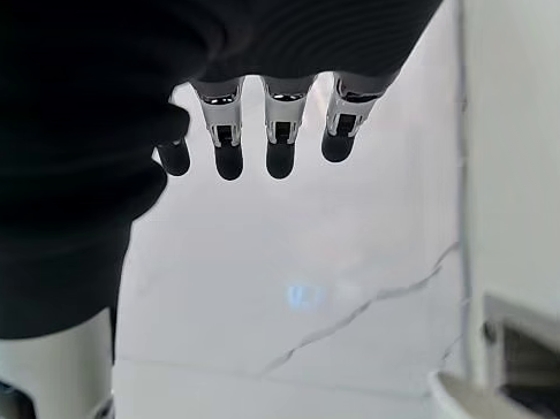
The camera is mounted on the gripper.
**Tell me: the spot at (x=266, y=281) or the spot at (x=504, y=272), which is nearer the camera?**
spot at (x=504, y=272)

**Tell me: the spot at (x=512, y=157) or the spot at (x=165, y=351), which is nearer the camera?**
spot at (x=512, y=157)

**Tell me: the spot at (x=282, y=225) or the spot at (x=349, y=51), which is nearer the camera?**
spot at (x=349, y=51)

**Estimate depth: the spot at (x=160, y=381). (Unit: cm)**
69.8

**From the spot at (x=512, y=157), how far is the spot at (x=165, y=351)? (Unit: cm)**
64.4

